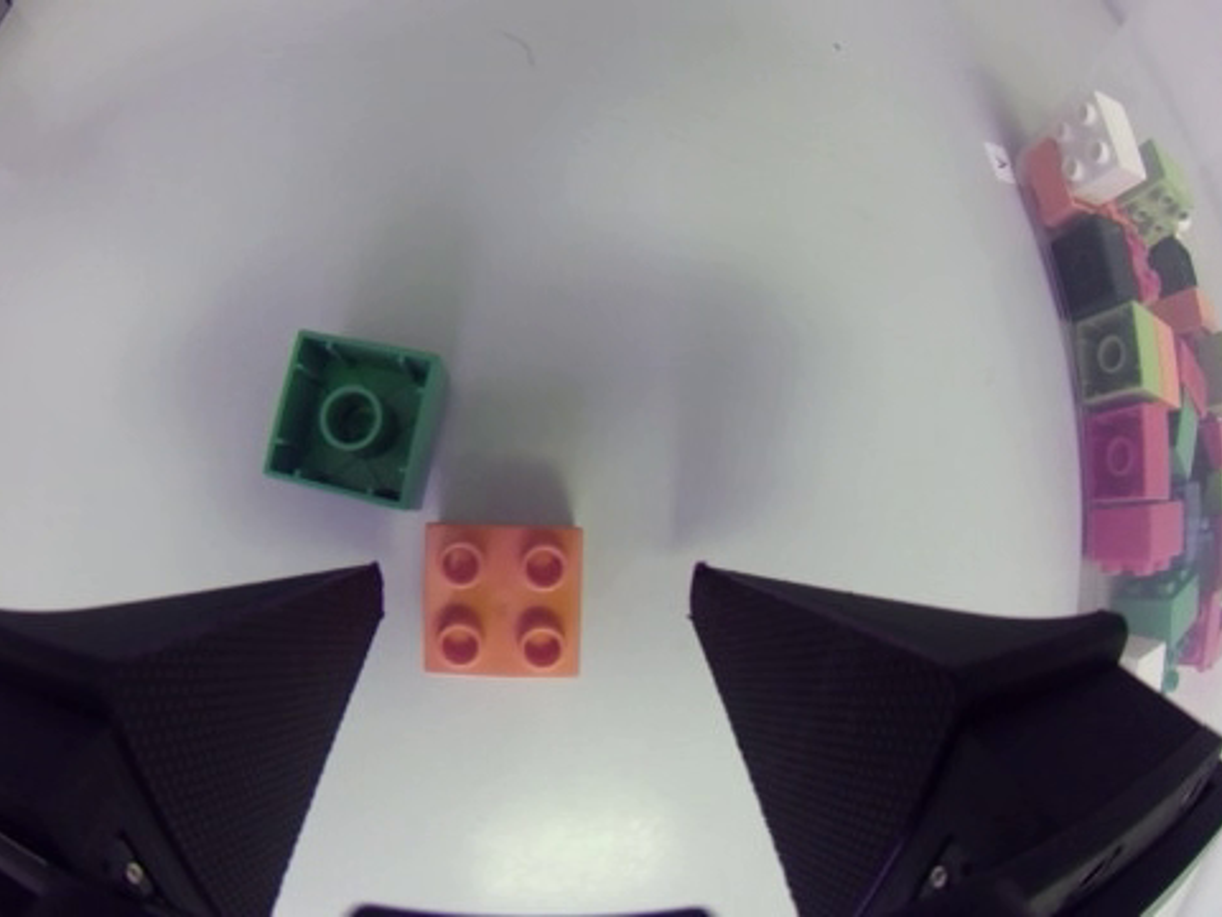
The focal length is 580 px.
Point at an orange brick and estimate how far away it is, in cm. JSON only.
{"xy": [505, 599], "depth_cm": 11.1}
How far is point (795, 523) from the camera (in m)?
0.134
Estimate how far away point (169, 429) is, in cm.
13.1
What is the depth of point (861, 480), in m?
0.137
